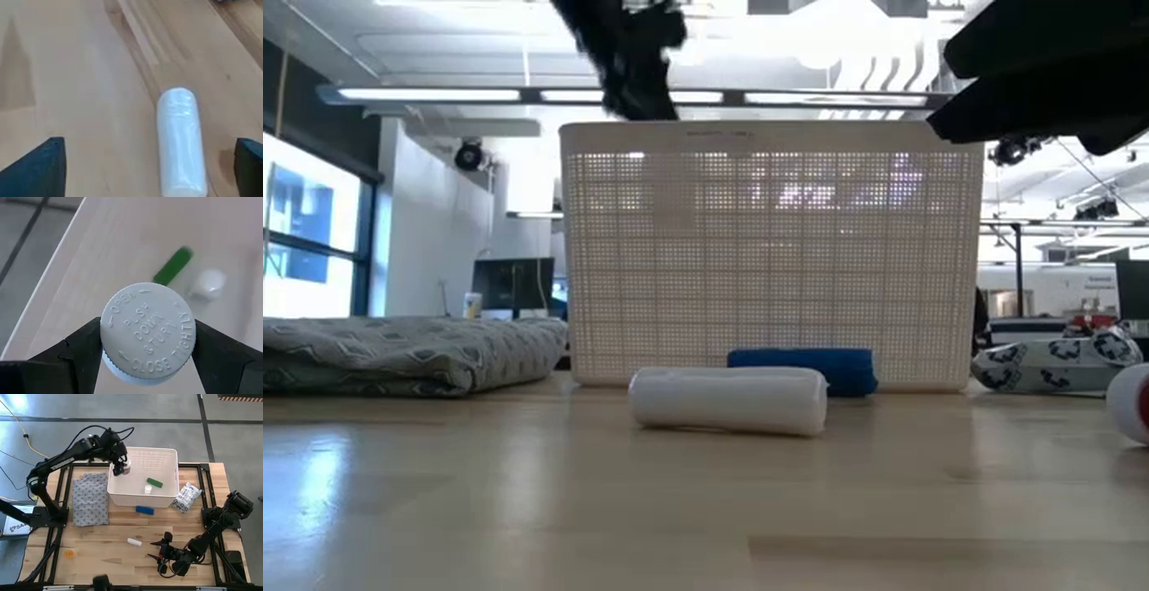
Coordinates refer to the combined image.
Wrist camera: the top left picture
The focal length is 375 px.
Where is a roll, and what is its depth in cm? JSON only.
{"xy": [181, 145], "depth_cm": 22.6}
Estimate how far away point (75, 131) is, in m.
0.26
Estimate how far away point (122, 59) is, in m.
0.32
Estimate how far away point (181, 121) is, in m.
0.24
